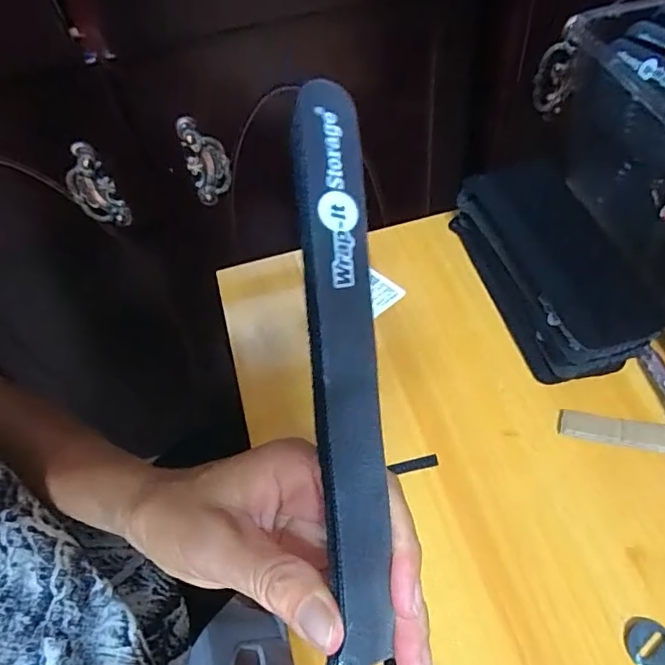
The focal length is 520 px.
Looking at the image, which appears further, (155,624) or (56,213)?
(56,213)

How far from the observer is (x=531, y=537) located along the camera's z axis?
1.025ft

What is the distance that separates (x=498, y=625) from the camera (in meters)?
0.28

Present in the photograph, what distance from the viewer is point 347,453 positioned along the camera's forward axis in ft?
0.52

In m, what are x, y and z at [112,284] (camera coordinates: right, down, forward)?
(-0.276, -0.051, 0.682)

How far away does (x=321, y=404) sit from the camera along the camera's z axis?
0.529ft

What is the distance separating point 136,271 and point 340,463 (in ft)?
1.89

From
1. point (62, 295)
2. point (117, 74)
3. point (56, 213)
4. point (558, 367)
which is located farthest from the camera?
point (62, 295)

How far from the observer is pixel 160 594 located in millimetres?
350

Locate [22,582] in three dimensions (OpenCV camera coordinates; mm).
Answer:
(-148, 121, 237)

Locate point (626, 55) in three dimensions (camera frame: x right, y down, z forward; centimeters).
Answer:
(21.4, -19.3, 40.7)

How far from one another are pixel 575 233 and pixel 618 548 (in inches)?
9.91

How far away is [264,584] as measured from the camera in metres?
0.17

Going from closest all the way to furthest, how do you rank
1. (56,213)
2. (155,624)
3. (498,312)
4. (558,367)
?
(155,624), (558,367), (498,312), (56,213)

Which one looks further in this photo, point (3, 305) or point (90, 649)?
point (3, 305)

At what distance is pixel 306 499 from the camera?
0.19 metres

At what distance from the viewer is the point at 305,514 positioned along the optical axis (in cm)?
19.4

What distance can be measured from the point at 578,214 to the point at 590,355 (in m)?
0.13

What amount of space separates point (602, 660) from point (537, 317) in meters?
0.24

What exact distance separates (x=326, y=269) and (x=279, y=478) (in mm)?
81

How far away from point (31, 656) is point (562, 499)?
1.044 ft

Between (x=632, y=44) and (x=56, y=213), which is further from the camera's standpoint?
(x=56, y=213)

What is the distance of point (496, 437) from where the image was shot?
0.36 metres
